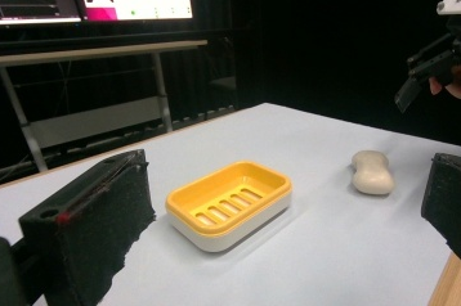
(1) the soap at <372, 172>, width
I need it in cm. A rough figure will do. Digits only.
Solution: 5
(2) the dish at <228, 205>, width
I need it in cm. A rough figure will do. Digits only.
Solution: 13
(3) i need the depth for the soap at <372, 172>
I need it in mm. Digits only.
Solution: 355
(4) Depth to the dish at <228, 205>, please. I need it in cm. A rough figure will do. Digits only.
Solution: 34
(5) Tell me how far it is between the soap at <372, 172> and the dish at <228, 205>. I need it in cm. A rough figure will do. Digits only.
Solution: 19
